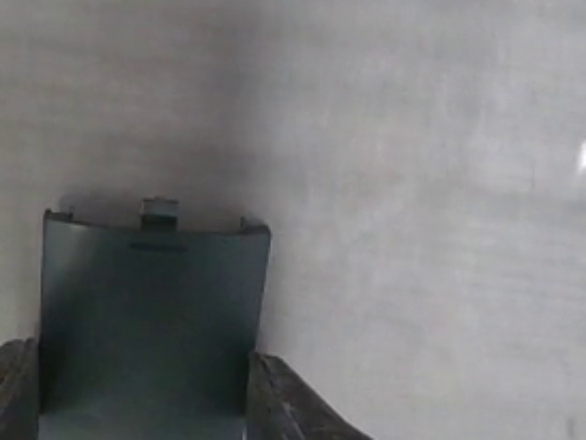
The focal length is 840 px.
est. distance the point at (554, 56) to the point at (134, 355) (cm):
8.5
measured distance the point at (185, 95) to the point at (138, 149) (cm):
1.2
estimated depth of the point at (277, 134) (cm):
14.2
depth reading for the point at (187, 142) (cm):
14.0
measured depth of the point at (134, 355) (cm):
14.3
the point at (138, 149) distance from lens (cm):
14.0
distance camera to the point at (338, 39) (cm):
13.9
